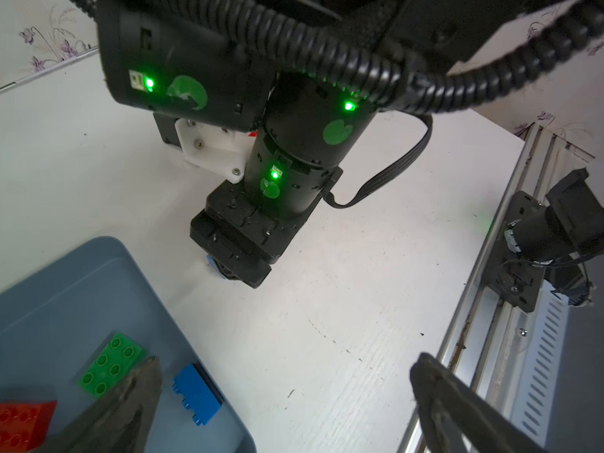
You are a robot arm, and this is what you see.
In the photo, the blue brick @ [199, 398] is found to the left of the gripper.
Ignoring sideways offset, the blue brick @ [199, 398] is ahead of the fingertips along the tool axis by 8cm.
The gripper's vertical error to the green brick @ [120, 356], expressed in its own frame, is 13cm down.
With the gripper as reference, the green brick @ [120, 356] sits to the left.
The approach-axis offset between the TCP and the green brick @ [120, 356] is 10cm.
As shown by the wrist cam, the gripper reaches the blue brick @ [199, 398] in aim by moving down.
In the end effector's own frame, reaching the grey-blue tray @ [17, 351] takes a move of 27cm left, 14cm down and 11cm forward.
